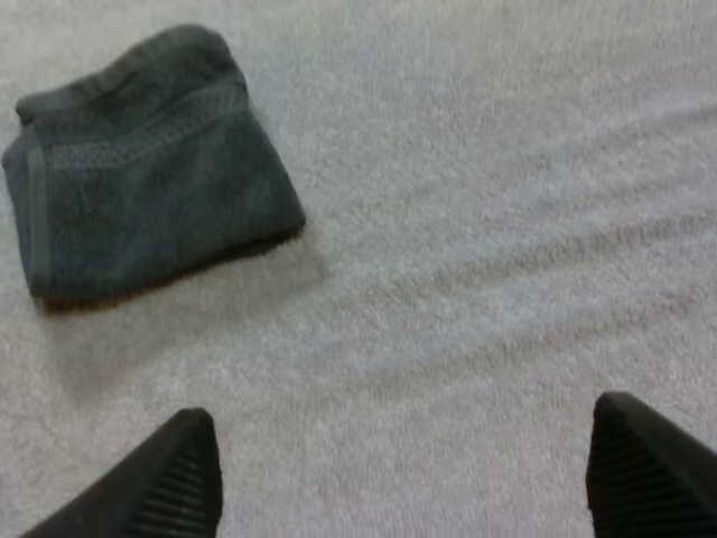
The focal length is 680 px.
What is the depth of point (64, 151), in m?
0.380
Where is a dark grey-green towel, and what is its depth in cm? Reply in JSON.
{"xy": [146, 173], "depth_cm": 37.1}
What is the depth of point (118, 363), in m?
0.339
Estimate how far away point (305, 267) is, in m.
0.363
